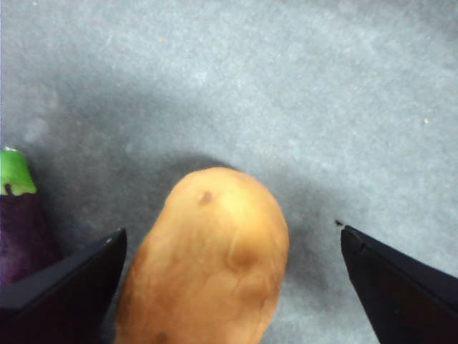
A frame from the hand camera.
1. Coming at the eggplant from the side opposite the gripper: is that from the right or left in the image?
left
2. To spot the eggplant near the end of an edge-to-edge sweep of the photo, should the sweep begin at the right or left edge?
right
